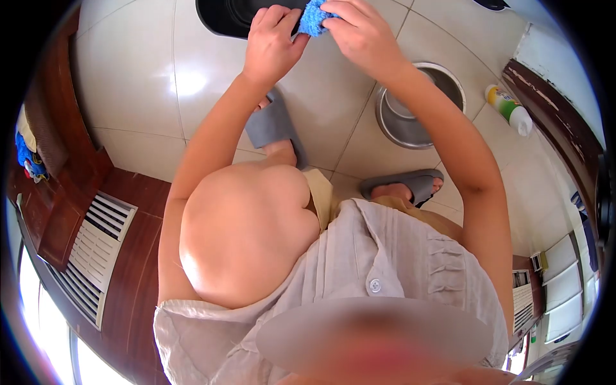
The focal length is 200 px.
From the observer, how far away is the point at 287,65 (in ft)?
0.76

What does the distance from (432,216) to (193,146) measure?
0.42 m

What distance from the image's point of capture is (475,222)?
0.20 m

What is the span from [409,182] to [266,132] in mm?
416

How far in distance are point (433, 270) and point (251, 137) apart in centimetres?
44.0

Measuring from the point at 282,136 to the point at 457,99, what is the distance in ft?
1.31

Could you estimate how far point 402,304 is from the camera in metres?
0.15

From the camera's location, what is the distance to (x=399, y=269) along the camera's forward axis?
0.20 meters

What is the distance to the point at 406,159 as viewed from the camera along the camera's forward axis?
0.52m

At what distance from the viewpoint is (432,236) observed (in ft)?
0.64

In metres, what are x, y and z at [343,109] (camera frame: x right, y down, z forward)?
(0.081, -0.216, 0.435)

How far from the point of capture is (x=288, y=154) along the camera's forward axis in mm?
445

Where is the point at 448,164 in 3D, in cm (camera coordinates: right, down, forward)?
(19.9, -5.1, 23.1)

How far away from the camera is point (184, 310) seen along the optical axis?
0.12 metres

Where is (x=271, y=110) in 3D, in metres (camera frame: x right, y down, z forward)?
(-0.086, -0.200, 0.401)

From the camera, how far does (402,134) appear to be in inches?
14.87
